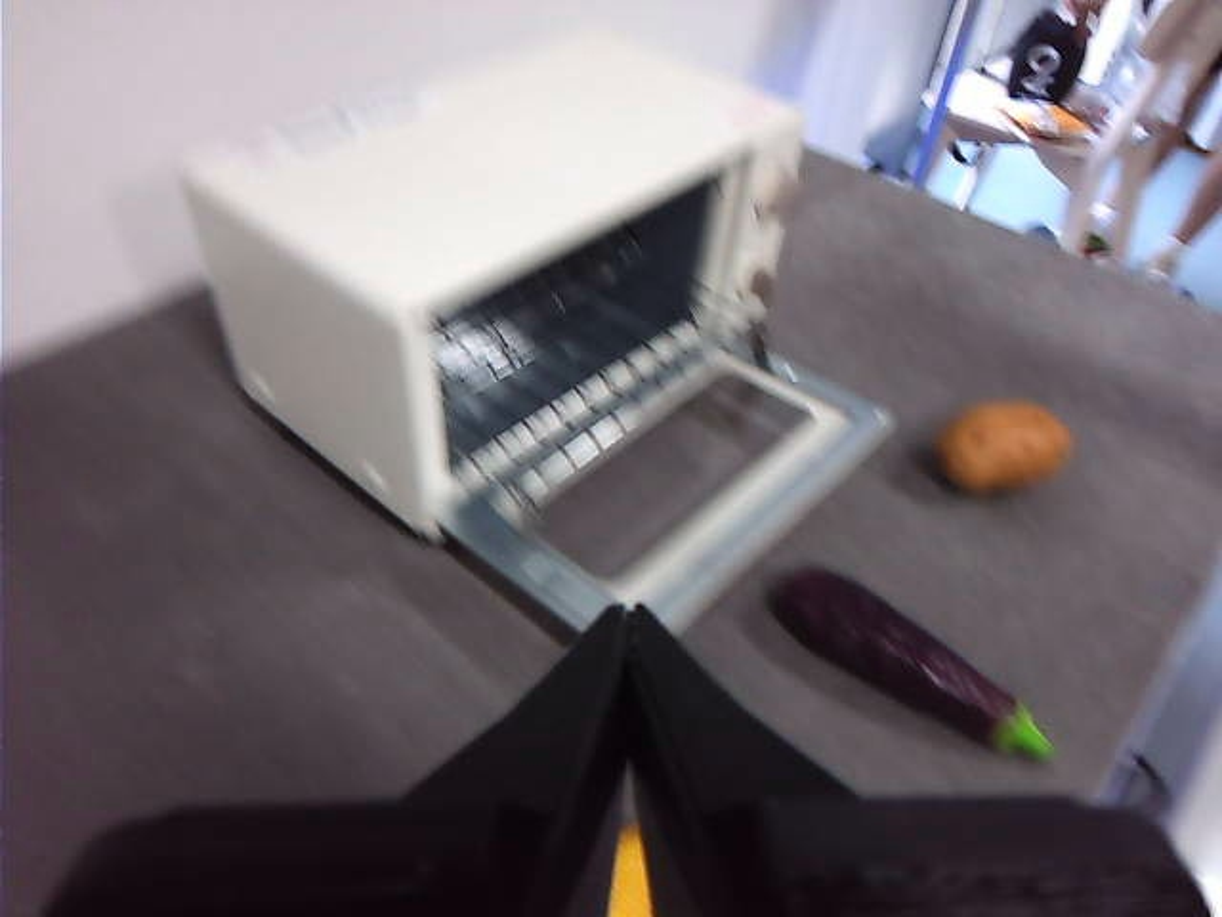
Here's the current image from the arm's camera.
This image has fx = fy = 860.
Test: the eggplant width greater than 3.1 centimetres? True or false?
True

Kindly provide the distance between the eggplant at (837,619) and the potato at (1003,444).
19.4 centimetres

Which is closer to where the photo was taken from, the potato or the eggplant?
The eggplant

